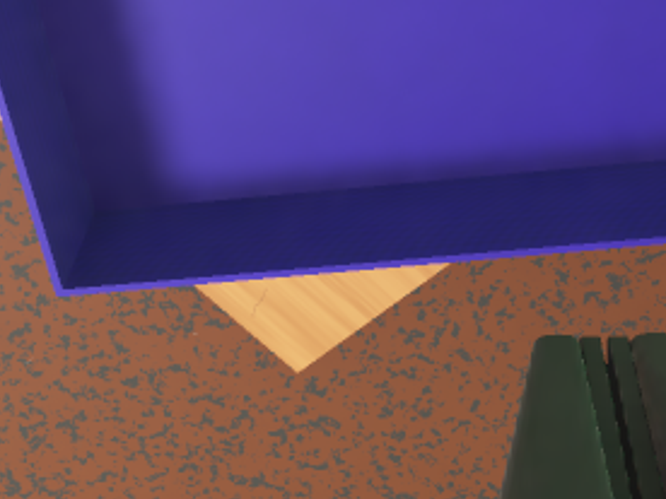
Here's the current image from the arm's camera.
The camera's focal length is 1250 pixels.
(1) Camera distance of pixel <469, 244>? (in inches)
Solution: About 15.8 inches
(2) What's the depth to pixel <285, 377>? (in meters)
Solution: About 0.497 meters
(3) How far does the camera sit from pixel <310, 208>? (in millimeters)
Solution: About 434 millimeters
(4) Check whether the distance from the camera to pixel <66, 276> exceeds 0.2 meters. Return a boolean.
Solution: True
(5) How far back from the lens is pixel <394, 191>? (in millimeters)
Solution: About 435 millimeters
